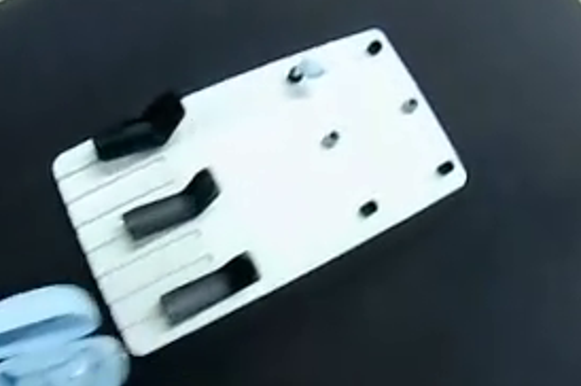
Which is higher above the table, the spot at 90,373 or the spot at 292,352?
The spot at 90,373

